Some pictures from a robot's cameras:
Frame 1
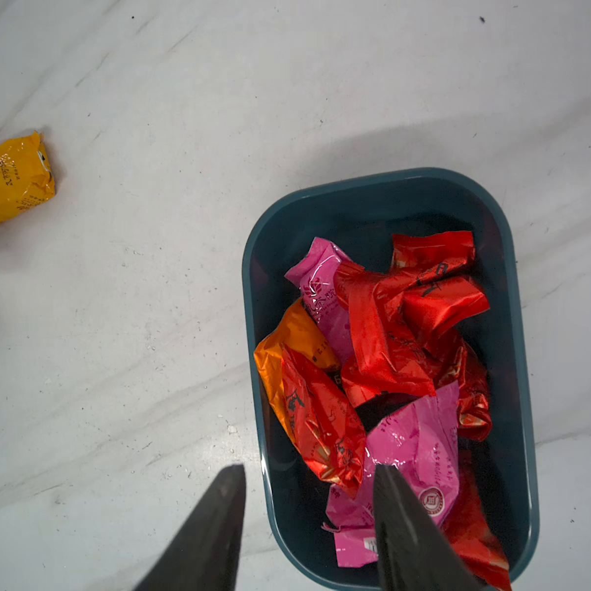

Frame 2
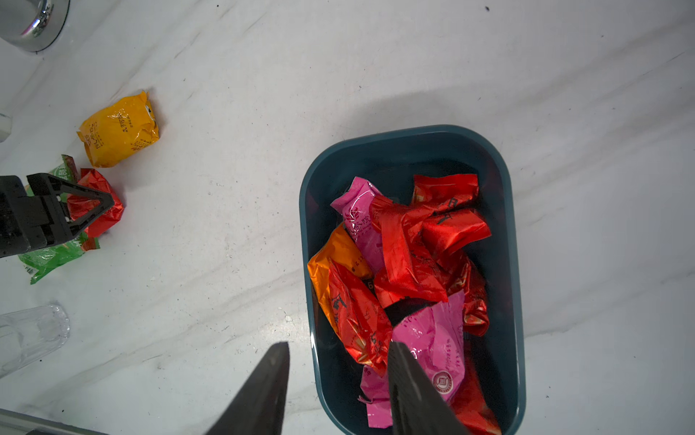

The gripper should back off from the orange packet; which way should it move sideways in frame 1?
right
